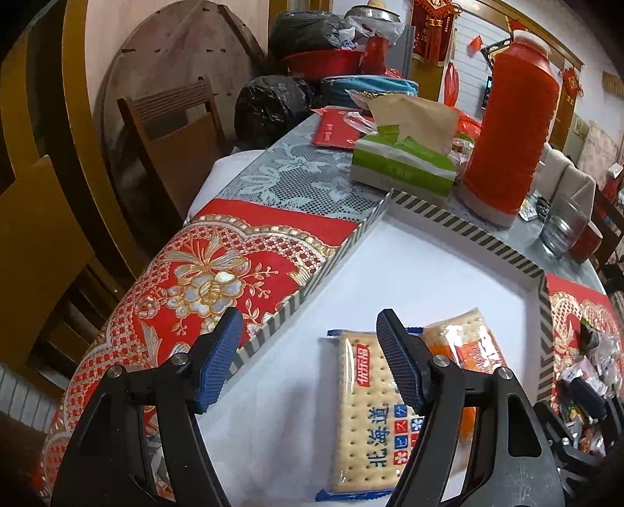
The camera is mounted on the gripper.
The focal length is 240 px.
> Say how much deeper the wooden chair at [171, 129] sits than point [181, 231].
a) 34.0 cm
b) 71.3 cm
a
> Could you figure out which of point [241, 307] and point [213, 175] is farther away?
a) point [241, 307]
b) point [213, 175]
b
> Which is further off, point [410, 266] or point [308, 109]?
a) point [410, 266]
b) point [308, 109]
b
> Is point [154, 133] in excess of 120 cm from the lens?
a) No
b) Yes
a
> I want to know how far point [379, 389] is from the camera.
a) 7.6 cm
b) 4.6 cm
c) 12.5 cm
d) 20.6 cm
c
